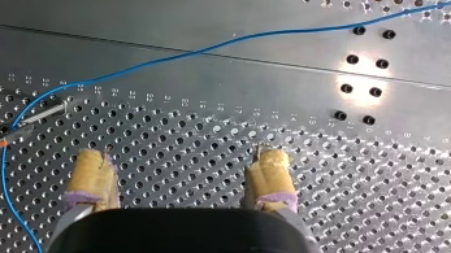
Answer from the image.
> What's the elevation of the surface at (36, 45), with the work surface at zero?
0mm.
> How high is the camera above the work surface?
428mm.
